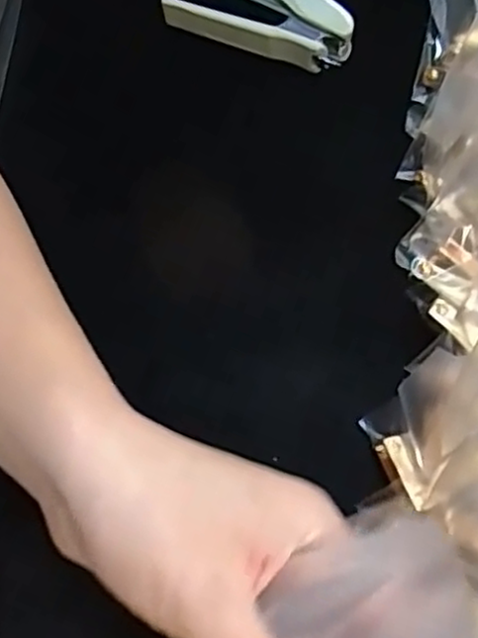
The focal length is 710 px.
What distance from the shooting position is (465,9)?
34.9cm

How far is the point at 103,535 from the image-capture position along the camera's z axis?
0.226 meters

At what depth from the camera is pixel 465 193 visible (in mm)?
313

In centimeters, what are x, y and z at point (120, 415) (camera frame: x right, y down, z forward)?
(-4.0, 3.1, 24.7)

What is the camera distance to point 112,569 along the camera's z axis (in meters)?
0.225

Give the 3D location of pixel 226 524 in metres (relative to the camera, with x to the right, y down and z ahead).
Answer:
(-0.004, 0.061, 0.228)

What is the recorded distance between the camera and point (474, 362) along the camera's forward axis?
284 millimetres

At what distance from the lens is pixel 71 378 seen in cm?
25.0

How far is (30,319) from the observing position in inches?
10.20

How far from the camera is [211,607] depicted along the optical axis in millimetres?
219

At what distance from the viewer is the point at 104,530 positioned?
0.226m
